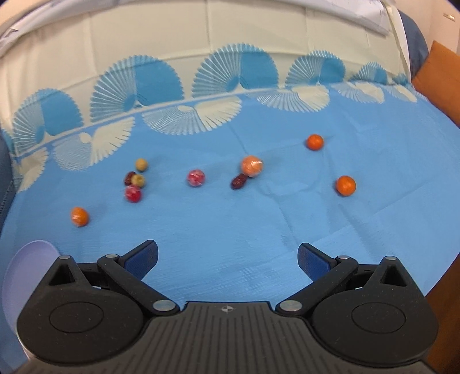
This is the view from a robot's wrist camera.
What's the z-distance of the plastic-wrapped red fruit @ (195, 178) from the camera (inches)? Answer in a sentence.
The camera is separated from the plastic-wrapped red fruit @ (195, 178) by 14.7 inches.
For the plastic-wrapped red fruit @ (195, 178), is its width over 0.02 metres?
yep
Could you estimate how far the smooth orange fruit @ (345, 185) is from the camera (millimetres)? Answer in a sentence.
Measured from the camera, the smooth orange fruit @ (345, 185) is 342 millimetres away.
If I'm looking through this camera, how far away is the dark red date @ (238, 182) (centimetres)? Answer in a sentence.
From where the picture was taken, the dark red date @ (238, 182) is about 37.5 centimetres away.
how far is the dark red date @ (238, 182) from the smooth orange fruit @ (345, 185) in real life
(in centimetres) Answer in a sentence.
The distance of the smooth orange fruit @ (345, 185) from the dark red date @ (238, 182) is about 19.4 centimetres.
